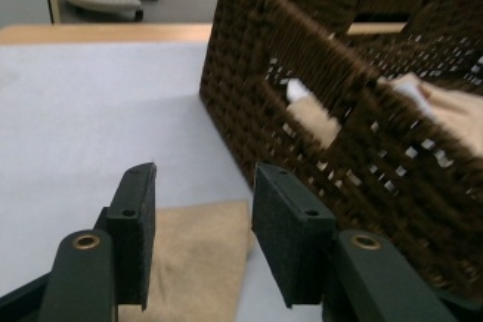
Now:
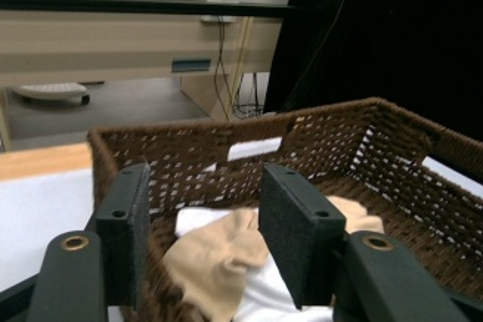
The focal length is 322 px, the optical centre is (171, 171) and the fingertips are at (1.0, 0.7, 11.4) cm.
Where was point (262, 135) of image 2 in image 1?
[393, 5]
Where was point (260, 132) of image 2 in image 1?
[393, 1]
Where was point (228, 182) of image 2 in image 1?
[343, 58]
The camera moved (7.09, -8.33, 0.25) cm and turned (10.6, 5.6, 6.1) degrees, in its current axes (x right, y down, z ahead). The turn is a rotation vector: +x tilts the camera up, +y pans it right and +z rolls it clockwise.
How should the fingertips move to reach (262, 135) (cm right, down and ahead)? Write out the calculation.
Match in image 1: (393, 5)
Lens distortion: small
With the camera's turn undone = (393, 5) rotated by (-10.6, -5.6, -6.1) degrees = (322, 63)
Disparity in y = 63 - 135 = -72 px
Pixels from centre = 63 - 171 = -108 px
Depth = (focal length * move down - pixels from centre * move ahead) / disparity = (322 * (-8.33) - (-108) * 0.25) / (-72) = (-2682.26 - (-27)) / (-72) = -2655.26 / (-72) = 36.9 cm
Right of the camera = (x - centre x) * depth / focal length = (262 - 171) * 36.9 / 322 = 10.4 cm
Down from the camera = (y - centre y) * depth / focal length = (135 - 171) * 36.9 / 322 = -4.1 cm
Offset = (right, down, depth) - fingertips = (10.4, -4.1, 36.9) - (1.0, 0.7, 11.4) = (9.4, -4.8, 25.5) cm
Between the fingers? no
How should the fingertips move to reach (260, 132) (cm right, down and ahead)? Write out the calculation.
Match in image 1: (393, 1)
Lens distortion: small
With the camera's turn undone = (393, 1) rotated by (-10.6, -5.6, -6.1) degrees = (321, 60)
Disparity in y = 60 - 132 = -72 px
Pixels from centre = 60 - 171 = -111 px
Depth = (focal length * move down - pixels from centre * move ahead) / disparity = (322 * (-8.33) - (-111) * 0.25) / (-72) = (-2682.26 - (-27.75)) / (-72) = -2654.51 / (-72) = 36.9 cm
Right of the camera = (x - centre x) * depth / focal length = (260 - 171) * 36.9 / 322 = 10.2 cm
Down from the camera = (y - centre y) * depth / focal length = (132 - 171) * 36.9 / 322 = -4.5 cm
Offset = (right, down, depth) - fingertips = (10.2, -4.5, 36.9) - (1.0, 0.7, 11.4) = (9.2, -5.2, 25.5) cm
Between the fingers? no
